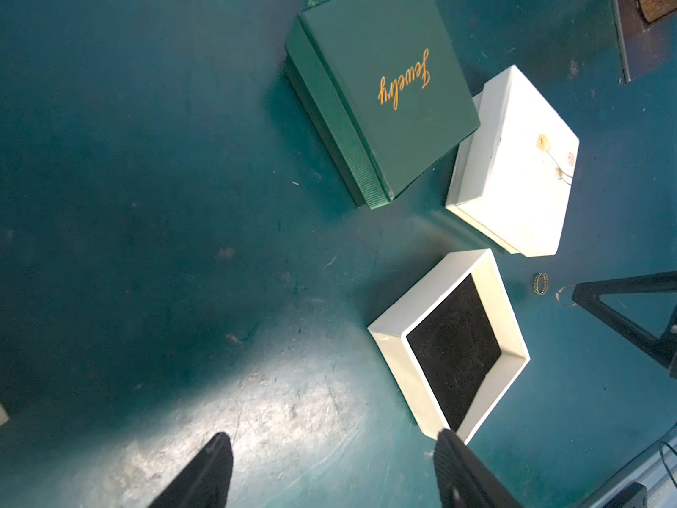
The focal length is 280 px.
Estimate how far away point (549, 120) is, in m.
0.20
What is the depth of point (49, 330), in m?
0.11
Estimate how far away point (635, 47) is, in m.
0.33
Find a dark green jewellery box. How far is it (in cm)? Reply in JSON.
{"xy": [373, 71], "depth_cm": 13.3}
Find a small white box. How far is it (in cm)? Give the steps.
Position in the image: (471, 265)
Endpoints: (423, 277), (492, 409)
Size in pixels = sqrt((492 - 423)^2 + (409 - 277)^2) = 149 px
Actual size: about 9.5 cm
Depth = focal length * actual size / size in pixels = 280 * 9.5 / 149 = 17.9 cm
